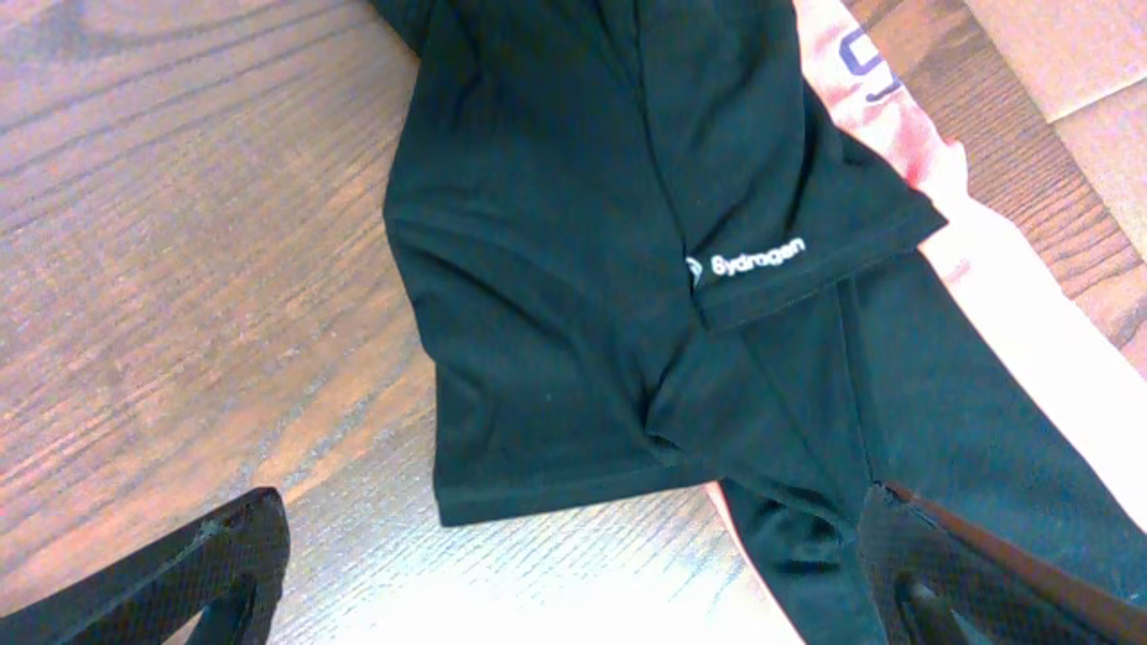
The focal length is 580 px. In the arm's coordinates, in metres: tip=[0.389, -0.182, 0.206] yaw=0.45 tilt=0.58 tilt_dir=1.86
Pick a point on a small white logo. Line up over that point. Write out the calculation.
Small white logo: at (757, 258)
Going straight down, the gripper lands at: (529, 444)
Gap right in the picture: about 0.118 m
Gap up in the picture: about 0.096 m
Picture right, in the arm's axes = (cos(yaw), sin(yaw)) = (cos(0.45), sin(0.45)) = (0.900, 0.435)
Picture up, in the arm's axes = (-sin(yaw), cos(yaw)) = (-0.435, 0.900)
Move = gap right * picture right + gap up * picture up = 0.118 * (0.900, 0.435) + 0.096 * (-0.435, 0.900) = (0.064, 0.138) m
New position = tip + move = (0.389, -0.182) + (0.064, 0.138) = (0.453, -0.044) m
Distance to move = sqrt(0.064^2 + 0.138^2) = 0.152 m
Already lined up (within 0.02 m)? 0.152 >= 0.02, so no
